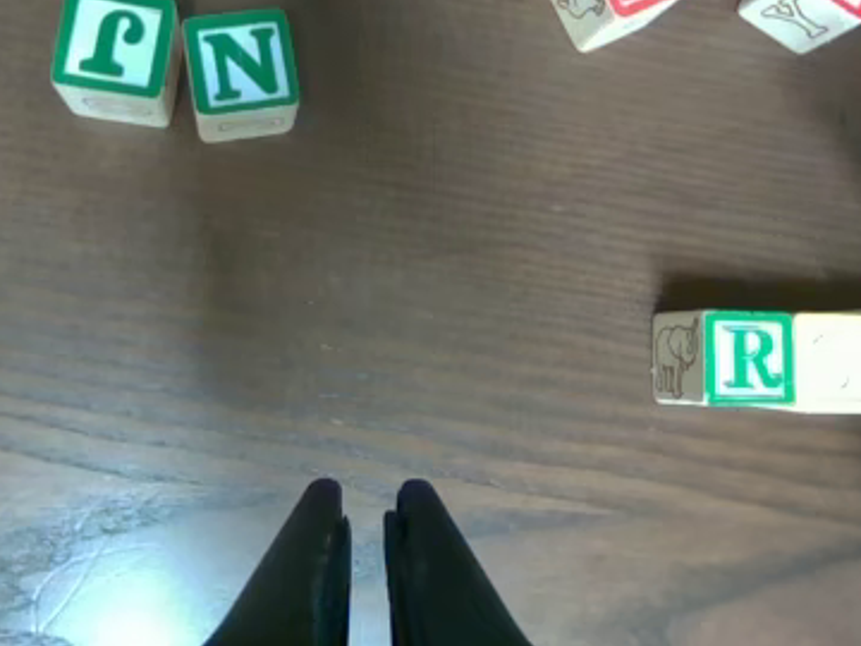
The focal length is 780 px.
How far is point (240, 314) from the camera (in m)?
0.239
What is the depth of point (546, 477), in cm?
24.7
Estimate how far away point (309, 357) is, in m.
0.241
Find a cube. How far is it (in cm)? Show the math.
Position in the image: (242, 70)
Edges: (189, 82), (296, 68)
Size in pixels = sqrt((296 - 189)**2 + (82 - 68)**2) = 108 px
Actual size ~ 3.0 cm
Depth = focal length * actual size / size in pixels = 780 * 3.0 / 108 = 21.7 cm
